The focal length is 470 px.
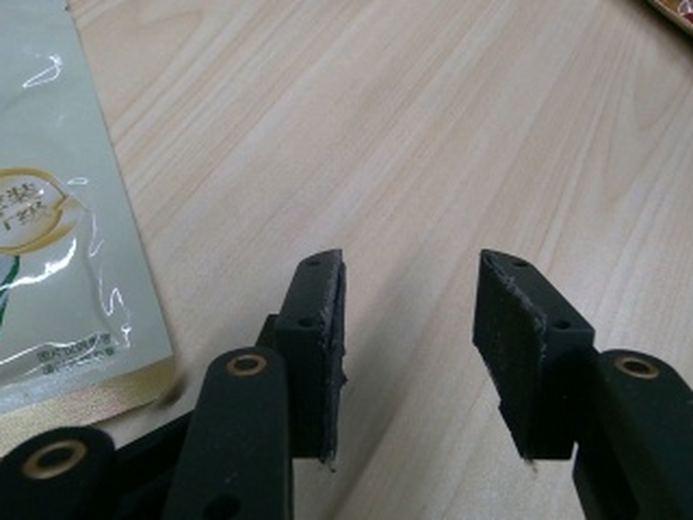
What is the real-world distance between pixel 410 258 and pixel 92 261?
0.092 metres

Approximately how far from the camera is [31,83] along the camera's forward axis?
15.9 centimetres

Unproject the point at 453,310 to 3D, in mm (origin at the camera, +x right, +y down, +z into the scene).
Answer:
(33, 15, 142)

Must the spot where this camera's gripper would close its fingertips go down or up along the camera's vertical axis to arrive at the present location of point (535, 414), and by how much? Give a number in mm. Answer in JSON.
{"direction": "down", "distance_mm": 18}

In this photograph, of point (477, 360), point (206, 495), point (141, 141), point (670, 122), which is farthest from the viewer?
point (670, 122)

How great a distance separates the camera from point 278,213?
0.492 feet

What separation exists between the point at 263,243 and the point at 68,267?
5.3 centimetres

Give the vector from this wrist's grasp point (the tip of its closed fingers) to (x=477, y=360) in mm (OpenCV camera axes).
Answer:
(23, 22, 23)

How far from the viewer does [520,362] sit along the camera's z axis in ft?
0.258

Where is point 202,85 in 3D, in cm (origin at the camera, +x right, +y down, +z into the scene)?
(-5.0, -6.1, 16.7)

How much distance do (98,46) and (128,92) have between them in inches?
0.93

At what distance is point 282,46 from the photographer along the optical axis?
0.581 feet

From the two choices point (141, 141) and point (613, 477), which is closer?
point (613, 477)

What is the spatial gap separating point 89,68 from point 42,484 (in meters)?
0.155

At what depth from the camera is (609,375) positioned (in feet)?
0.211

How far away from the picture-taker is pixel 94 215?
0.464 ft

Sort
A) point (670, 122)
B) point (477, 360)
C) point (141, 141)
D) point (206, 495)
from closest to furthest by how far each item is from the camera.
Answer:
point (206, 495) < point (477, 360) < point (141, 141) < point (670, 122)

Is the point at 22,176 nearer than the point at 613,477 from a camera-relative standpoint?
No

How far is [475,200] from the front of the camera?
0.517ft

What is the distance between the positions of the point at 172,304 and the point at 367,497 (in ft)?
0.245

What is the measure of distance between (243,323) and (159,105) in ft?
0.273

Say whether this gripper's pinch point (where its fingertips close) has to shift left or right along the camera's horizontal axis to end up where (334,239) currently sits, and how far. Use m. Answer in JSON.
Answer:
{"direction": "left", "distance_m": 0.019}

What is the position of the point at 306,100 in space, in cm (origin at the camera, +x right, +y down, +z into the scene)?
(-1.4, -5.7, 16.8)

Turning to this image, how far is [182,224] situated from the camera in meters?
0.146

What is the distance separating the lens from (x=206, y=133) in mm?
160

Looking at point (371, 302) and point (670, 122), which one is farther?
point (670, 122)

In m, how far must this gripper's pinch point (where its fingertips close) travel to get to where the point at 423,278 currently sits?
0.033
